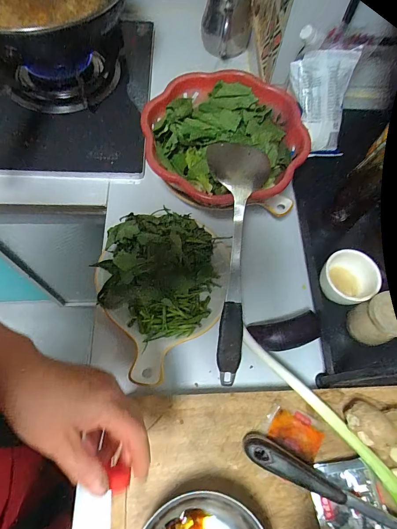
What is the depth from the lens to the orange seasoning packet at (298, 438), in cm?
37.9
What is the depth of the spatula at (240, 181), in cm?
44.9
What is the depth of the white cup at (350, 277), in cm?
43.4
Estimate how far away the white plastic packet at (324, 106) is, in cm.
50.2
